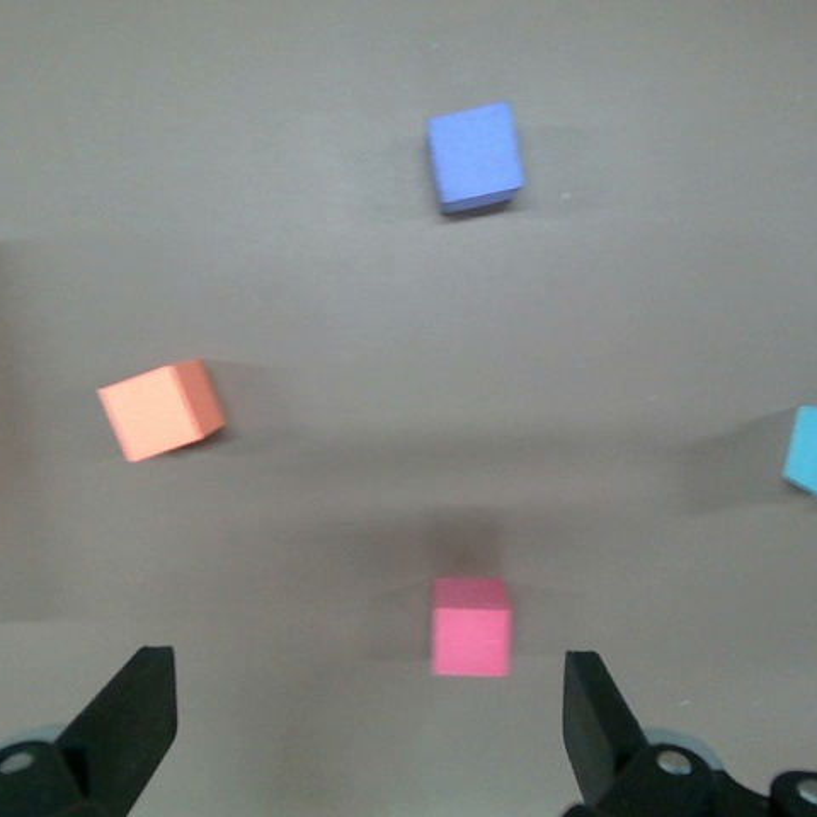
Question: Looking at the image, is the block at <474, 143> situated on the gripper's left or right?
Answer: right

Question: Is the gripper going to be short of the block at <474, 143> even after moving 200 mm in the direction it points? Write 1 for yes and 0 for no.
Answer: 1

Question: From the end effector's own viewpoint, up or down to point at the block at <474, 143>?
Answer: up

